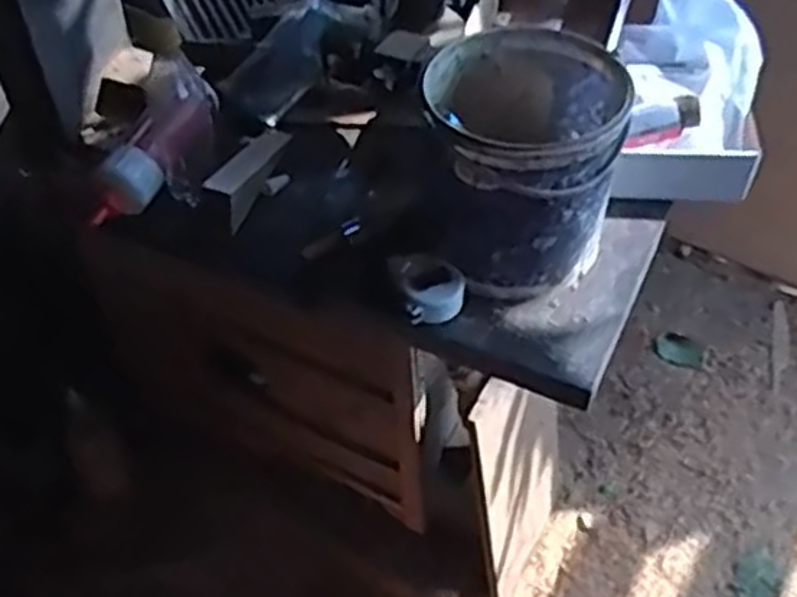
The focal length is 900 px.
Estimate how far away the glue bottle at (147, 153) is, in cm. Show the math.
Edge pixels: (205, 82), (91, 223)
True span ≈ 20.1 cm
Apparent span = √((205 − 91)² + (223 − 82)²) = 181 px
Distance from the camera = focal length × true span / apparent span = 900 × 20.1 / 181 = 99.9 cm
